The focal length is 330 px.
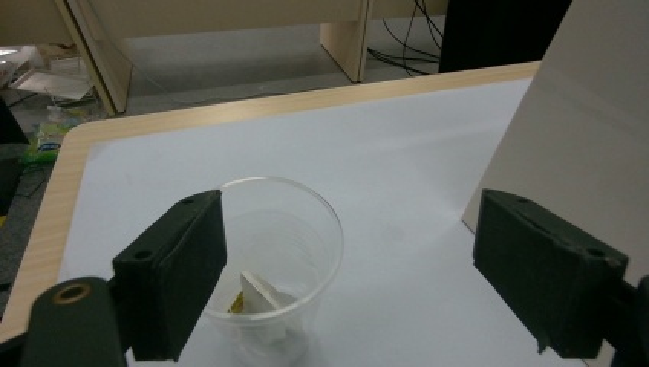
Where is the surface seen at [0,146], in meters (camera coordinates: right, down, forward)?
(-1.238, -0.145, 1.262)

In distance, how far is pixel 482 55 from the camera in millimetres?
1397

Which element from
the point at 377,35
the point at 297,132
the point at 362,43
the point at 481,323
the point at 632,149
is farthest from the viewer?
the point at 377,35

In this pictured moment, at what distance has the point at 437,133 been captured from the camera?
35.5 centimetres

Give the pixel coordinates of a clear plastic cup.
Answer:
(279, 253)

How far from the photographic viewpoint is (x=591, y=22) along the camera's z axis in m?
0.150

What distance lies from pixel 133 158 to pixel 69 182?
6.0 centimetres

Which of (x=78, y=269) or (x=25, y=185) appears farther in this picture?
(x=25, y=185)

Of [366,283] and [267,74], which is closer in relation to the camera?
[366,283]

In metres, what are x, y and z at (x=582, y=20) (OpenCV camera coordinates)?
(0.119, -0.076, 0.153)

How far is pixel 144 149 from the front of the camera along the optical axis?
31.6 cm

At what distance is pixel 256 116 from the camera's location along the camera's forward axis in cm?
38.4

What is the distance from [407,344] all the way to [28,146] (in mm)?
1641

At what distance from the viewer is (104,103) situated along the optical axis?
1.461 meters

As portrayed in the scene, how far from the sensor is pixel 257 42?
2100mm

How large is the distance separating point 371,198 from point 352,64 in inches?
62.45

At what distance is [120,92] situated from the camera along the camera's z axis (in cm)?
151.2

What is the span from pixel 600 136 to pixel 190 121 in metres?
0.359
